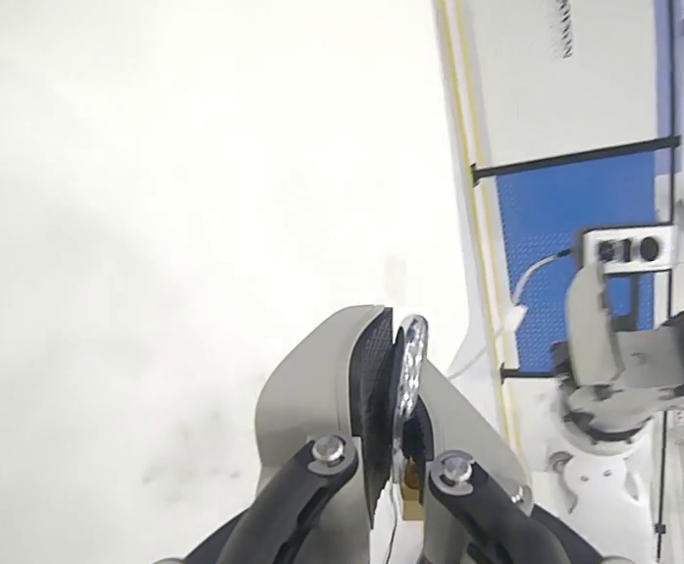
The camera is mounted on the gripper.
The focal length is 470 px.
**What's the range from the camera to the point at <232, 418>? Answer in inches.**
9.6 in.

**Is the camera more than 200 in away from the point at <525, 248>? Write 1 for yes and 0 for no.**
0

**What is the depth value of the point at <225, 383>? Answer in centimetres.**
24.2 cm.

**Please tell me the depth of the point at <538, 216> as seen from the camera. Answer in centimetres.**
293.4 cm.

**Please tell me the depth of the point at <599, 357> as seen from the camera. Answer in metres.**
0.277 m.

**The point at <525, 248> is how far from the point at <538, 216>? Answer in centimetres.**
23.0 cm.

